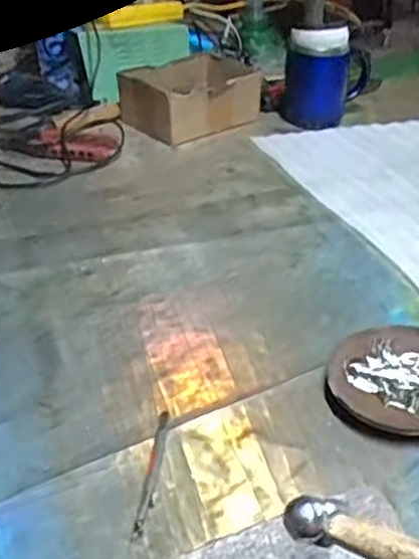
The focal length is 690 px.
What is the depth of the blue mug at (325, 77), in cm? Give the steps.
Opposite edges: (324, 25), (324, 129)
Actual span across the view: about 14.6 cm
Span in pixels = 129 - 25 = 104 px
Distance from the camera = focal length * actual span / span in pixels = 690 * 14.6 / 104 = 96.9 cm
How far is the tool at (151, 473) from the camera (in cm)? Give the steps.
Opposite edges: (168, 411), (138, 537)
Actual span across the view: about 8.5 cm
Span in pixels = sqrt((168 - 138)^2 + (537 - 411)^2) = 130 px
Distance from the camera = focal length * actual span / span in pixels = 690 * 8.5 / 130 = 45.1 cm
